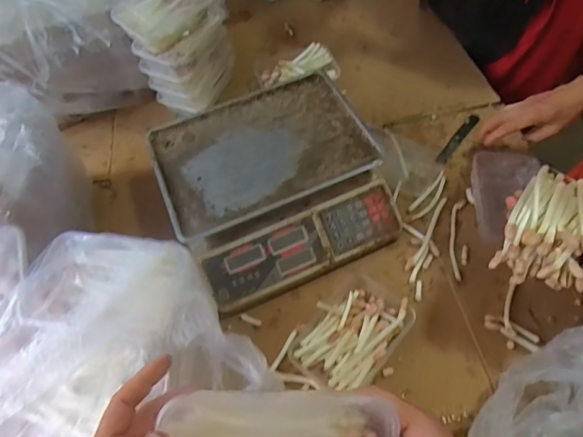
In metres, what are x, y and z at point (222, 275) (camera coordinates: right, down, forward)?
(-0.102, 0.085, 0.605)

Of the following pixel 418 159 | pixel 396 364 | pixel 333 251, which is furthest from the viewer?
pixel 418 159

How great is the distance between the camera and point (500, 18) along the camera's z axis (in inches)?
30.25

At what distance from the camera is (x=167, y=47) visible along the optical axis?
0.69 metres

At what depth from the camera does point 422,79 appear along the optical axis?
32.59 inches

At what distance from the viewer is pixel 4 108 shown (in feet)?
1.69

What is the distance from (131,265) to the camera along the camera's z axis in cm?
46.8

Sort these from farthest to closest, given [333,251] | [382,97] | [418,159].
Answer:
[382,97], [418,159], [333,251]

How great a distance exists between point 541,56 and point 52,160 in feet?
2.97

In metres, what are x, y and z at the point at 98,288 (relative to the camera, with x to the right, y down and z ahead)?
(-0.213, 0.077, 0.448)

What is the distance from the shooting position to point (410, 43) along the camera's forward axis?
875 millimetres

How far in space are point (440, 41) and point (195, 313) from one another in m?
0.77

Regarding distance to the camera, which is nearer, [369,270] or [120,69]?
[369,270]

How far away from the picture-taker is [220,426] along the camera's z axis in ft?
0.93

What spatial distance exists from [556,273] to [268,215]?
1.251 feet

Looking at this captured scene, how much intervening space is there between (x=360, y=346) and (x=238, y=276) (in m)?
0.20

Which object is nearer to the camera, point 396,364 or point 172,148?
point 396,364

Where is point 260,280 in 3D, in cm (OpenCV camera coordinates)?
(-4.8, 9.5, 61.8)

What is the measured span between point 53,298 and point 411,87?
2.361ft

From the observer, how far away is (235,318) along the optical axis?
24.62 inches

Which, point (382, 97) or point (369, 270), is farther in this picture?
point (382, 97)

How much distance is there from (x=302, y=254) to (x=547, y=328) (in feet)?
1.20

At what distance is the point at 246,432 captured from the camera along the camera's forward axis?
0.29 meters
